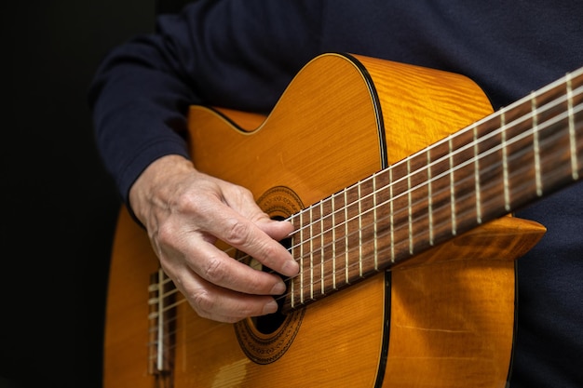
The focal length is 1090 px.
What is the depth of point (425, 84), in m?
0.76
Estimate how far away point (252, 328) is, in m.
0.80
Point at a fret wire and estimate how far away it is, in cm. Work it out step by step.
Pixel: (535, 144)
Endpoints: (533, 92), (539, 195)
Size in the image = sqrt((539 - 533)^2 + (195 - 92)^2) = 103 px
Actual size ≈ 5.6 cm
Distance = focal length * actual size / size in the image = 1090 * 5.6 / 103 = 59.3 cm
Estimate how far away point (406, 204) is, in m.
0.67
